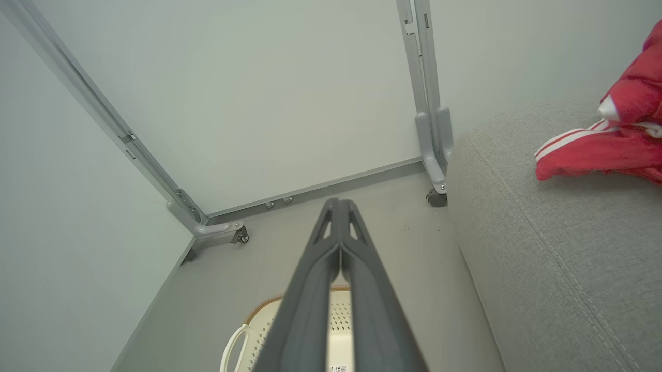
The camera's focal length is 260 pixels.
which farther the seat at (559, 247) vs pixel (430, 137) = pixel (430, 137)
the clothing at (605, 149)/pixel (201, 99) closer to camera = clothing at (605, 149)
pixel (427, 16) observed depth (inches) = 26
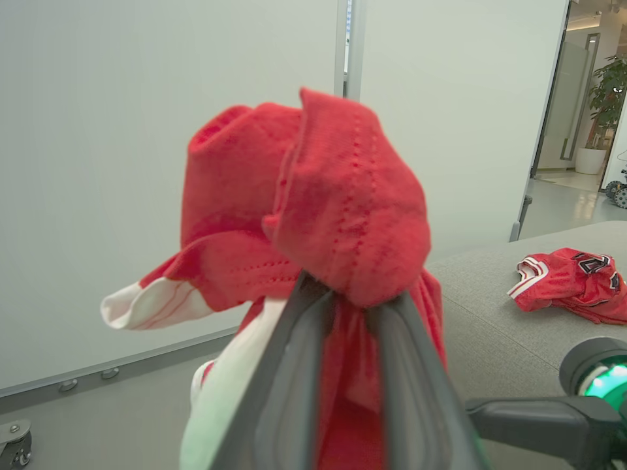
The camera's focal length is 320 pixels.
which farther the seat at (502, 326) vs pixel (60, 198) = pixel (60, 198)
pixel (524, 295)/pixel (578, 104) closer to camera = pixel (524, 295)
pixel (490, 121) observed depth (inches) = 45
